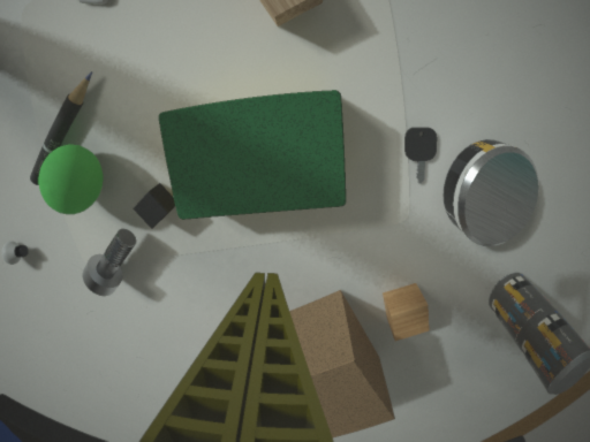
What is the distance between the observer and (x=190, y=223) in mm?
243

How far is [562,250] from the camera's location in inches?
10.10

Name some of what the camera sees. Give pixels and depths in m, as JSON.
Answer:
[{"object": "key", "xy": [421, 147], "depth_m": 0.213}, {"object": "bolt", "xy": [108, 265], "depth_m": 0.229}, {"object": "box", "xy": [342, 365], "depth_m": 0.195}, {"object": "can", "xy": [491, 191], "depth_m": 0.194}, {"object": "block", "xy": [406, 311], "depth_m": 0.240}, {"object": "ball", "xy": [70, 180], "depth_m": 0.176}]

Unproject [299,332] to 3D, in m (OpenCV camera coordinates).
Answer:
(0.003, 0.095, 0.247)

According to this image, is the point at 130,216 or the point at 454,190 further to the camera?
the point at 130,216

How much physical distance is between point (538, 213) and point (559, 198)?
0.03 meters

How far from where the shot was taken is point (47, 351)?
33.6cm

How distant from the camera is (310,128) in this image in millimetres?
175

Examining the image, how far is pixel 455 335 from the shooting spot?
0.30 m

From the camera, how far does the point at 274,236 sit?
248mm

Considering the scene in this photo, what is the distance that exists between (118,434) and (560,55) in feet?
2.92

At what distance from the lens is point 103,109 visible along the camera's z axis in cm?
20.2

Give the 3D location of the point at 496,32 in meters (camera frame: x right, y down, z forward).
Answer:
(0.163, -0.153, 0.174)

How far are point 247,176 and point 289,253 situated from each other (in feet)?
0.30

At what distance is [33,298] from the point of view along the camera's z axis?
11.42 inches

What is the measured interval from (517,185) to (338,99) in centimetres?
15.7

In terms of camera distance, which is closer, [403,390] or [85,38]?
[85,38]

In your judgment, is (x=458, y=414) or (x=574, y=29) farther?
(x=458, y=414)
